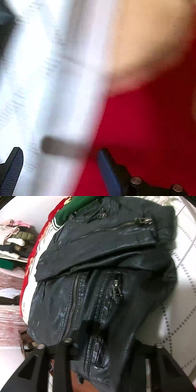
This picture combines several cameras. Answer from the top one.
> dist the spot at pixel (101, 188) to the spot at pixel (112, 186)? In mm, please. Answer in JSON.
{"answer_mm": 43}
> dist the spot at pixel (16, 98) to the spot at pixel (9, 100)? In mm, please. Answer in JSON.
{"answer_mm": 9}
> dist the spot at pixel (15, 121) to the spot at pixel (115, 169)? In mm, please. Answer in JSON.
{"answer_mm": 95}
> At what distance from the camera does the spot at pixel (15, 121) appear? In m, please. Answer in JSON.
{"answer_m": 0.119}
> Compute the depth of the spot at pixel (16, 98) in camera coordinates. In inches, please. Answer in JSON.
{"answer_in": 4.6}
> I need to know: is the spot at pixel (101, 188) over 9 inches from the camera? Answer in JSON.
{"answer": false}
